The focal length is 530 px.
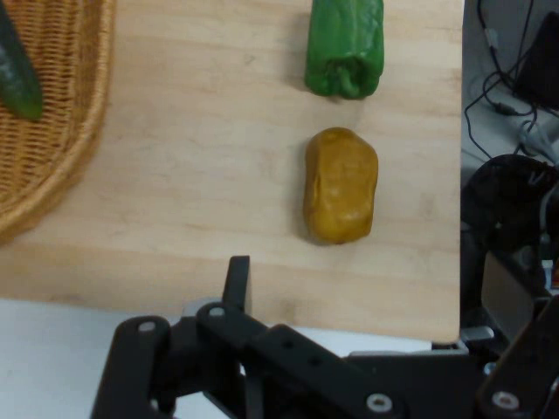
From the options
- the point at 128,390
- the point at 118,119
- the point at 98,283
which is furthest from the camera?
the point at 118,119

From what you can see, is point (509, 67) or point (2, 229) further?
point (509, 67)

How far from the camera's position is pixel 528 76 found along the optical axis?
108.1 centimetres

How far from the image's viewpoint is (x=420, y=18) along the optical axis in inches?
18.68

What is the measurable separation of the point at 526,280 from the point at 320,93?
30.5 cm

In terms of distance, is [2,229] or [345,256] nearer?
[2,229]

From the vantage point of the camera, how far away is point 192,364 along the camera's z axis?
0.130m

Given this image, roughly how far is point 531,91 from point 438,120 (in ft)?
2.459

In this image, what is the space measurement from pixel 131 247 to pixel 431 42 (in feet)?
1.011

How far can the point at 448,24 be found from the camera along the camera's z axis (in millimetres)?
473

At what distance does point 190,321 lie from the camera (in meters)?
0.141

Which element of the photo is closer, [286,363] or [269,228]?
[286,363]

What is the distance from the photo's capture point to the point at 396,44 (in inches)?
18.28

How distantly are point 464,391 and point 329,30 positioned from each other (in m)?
0.336

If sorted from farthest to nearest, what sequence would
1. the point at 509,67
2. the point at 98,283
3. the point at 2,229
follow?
1. the point at 509,67
2. the point at 98,283
3. the point at 2,229

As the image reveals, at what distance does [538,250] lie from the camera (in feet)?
2.487

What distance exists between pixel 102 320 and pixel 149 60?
217 millimetres

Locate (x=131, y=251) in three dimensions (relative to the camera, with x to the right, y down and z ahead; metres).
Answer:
(-0.112, 0.032, 0.399)

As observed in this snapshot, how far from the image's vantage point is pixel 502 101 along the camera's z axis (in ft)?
3.552

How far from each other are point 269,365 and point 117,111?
14.38 inches

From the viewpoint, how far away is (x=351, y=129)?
43.6cm

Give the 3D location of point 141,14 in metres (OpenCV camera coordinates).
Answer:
(-0.120, -0.170, 0.464)

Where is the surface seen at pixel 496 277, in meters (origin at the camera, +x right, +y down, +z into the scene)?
(0.071, 0.022, 0.175)
